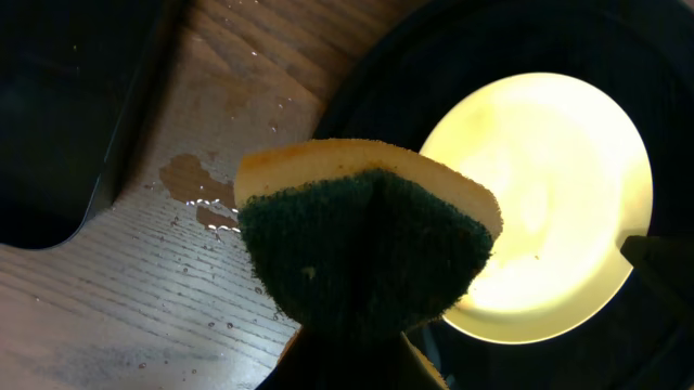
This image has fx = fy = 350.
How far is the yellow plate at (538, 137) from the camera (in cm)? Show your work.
True span ≈ 19.3 cm
Edges: (523, 75), (560, 333)
Span in the image = √((560 - 523)² + (333 - 75)²) = 261 px
Depth = focal length · true span / span in the image = 350 · 19.3 / 261 = 25.9 cm
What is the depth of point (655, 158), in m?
0.271
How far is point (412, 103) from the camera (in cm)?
23.5
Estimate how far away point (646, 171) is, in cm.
25.1
